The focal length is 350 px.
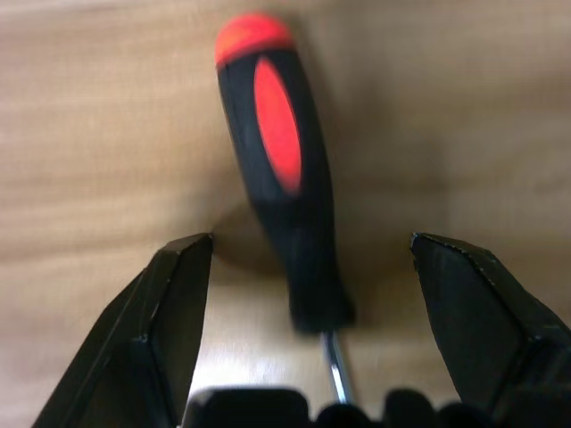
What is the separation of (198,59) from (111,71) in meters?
0.03

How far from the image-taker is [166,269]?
0.07 meters

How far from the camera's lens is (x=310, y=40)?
10.9 cm

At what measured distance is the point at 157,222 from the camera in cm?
11.1

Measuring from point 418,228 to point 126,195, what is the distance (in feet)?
0.30

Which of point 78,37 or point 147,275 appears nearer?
point 147,275

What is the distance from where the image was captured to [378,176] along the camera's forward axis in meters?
0.11

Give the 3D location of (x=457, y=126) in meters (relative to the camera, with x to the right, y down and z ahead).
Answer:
(0.054, -0.028, 0.109)

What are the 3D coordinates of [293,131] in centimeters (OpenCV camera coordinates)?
(0.2, -2.2, 9.0)

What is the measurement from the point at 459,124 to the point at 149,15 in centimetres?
10.4

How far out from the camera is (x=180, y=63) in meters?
0.11

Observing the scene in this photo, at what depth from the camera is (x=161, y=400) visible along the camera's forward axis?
2.61 inches

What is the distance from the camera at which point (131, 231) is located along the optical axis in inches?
4.37

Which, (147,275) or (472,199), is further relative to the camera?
(472,199)

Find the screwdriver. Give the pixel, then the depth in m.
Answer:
(281, 178), 0.091 m

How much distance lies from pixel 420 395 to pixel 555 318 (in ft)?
0.10

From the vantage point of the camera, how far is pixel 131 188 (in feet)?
0.36
